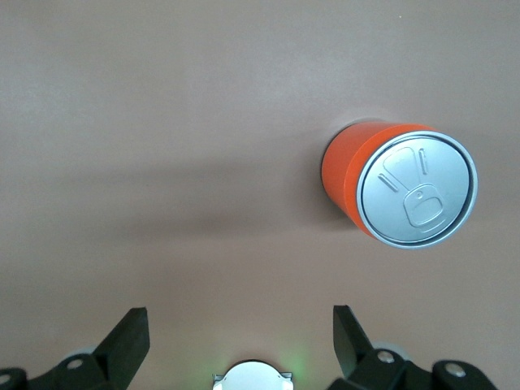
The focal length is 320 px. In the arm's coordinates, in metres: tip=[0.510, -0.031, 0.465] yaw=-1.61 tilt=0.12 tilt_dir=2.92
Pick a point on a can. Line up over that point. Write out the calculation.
Can: pixel (403, 180)
Going straight down, the gripper lands at: (258, 171)
Error right in the image ≈ 0.197 m
Error up in the image ≈ 0.016 m (measured in the arm's xy plane; from this camera angle, the point appears below the landing spot)
Image right, in the arm's axes = (cos(yaw), sin(yaw)) = (cos(-1.61), sin(-1.61)) = (-0.039, -0.999)
Image up, in the arm's axes = (-sin(yaw), cos(yaw)) = (0.999, -0.039)
Move = error right × image right + error up × image up = 0.197 × (-0.039, -0.999) + 0.016 × (0.999, -0.039) = (0.008, -0.197) m
Target = tip + move = (0.510, -0.031) + (0.008, -0.197) = (0.518, -0.228) m
Length of the move = √(0.008² + (-0.197)²) = 0.197 m
Lined up before moving (within 0.02 m)? 0.197 ≥ 0.02, so no
